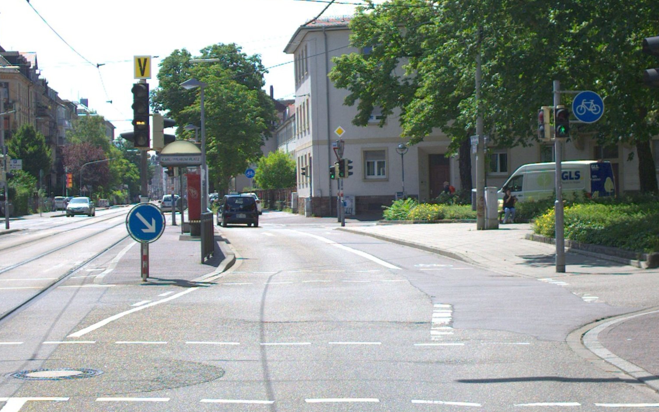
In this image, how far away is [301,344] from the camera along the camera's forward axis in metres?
15.4

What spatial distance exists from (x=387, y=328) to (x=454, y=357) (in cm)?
325

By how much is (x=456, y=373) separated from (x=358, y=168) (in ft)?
180

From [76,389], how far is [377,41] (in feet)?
201

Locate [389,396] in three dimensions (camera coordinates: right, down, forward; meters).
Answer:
(0.45, 1.42, 11.19)

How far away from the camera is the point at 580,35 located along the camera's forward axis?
103 feet

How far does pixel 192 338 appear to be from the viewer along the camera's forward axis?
52.4ft

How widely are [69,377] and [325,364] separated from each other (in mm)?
2429

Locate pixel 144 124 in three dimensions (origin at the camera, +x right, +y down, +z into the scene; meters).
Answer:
(-3.12, -1.36, 25.14)

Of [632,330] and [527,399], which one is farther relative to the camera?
[632,330]

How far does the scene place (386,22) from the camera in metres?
72.6

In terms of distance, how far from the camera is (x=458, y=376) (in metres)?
12.7

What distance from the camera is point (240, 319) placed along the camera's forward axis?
1854cm

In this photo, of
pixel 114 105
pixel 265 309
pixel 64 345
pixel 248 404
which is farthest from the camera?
pixel 114 105

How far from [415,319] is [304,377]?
21.4 feet

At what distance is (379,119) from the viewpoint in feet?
243

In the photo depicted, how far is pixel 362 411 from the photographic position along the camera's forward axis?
10446 millimetres

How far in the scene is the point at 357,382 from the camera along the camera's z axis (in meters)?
12.1

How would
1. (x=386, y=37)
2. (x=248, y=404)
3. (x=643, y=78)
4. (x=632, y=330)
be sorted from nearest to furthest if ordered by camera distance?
(x=248, y=404)
(x=632, y=330)
(x=643, y=78)
(x=386, y=37)

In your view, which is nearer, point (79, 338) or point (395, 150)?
point (79, 338)

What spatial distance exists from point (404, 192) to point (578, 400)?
225ft

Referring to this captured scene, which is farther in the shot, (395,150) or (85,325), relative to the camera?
(395,150)

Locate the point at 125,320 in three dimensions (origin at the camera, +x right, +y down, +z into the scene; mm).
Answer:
(-2514, 1405, 18413)
